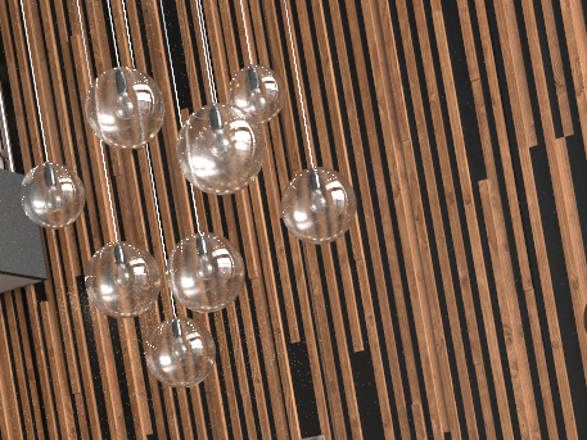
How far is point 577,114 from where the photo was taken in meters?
5.53

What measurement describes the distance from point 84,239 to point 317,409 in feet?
5.67

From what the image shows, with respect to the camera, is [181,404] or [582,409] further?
[181,404]

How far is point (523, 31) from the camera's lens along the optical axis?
18.7 feet

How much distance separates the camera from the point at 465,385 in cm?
551

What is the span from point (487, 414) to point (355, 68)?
1877 mm

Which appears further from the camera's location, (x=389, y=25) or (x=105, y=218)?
(x=105, y=218)

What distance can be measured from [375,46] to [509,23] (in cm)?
66

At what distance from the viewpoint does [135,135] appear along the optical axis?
3.21 m

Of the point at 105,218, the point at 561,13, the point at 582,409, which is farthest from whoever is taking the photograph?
the point at 105,218

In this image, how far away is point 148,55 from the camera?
653 centimetres

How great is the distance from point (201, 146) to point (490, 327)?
2.84m

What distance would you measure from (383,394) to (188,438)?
3.77 ft

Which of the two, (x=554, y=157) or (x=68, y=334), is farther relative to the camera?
(x=68, y=334)

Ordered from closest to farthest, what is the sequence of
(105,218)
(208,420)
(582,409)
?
1. (582,409)
2. (208,420)
3. (105,218)

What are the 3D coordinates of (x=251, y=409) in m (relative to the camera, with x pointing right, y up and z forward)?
(-0.22, -1.00, 5.96)

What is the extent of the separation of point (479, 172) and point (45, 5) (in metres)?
2.76

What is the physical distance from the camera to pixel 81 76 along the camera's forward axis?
21.8 feet

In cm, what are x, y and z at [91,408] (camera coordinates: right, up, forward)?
(-115, -106, 633)

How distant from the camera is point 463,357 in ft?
18.2

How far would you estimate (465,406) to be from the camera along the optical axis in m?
5.49

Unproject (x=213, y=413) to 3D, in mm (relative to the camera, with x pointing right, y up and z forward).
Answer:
(-429, -1033, 6038)

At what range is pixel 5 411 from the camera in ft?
21.6
